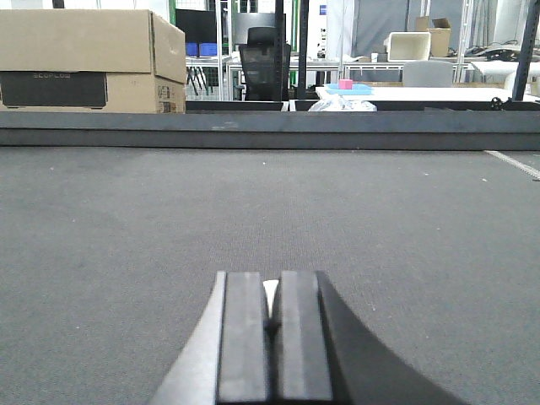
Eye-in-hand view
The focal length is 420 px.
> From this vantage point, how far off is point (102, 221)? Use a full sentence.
Point (102, 221) sits 57.3 centimetres from the camera.
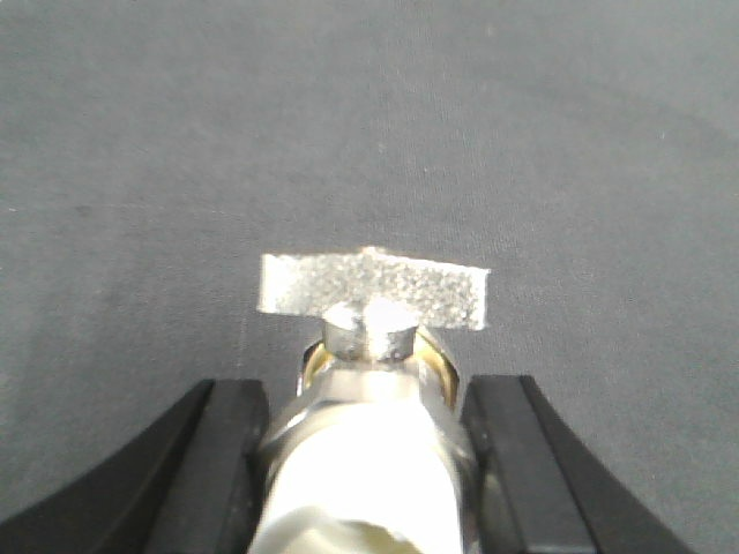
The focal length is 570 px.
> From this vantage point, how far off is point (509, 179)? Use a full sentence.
Point (509, 179) sits 43.6 centimetres from the camera.
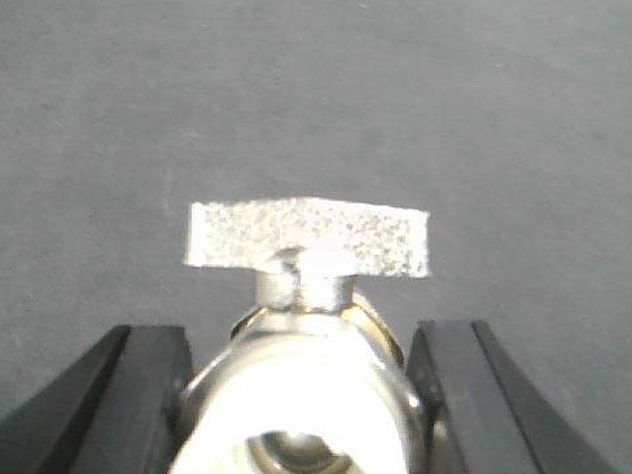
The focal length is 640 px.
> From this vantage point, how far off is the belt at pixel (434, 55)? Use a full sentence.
The belt at pixel (434, 55) sits 67.0 centimetres from the camera.
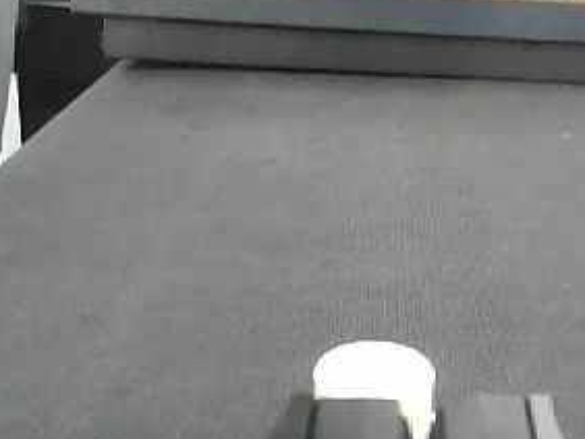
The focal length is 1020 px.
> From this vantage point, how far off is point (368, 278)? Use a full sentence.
Point (368, 278) sits 55.0 centimetres from the camera.
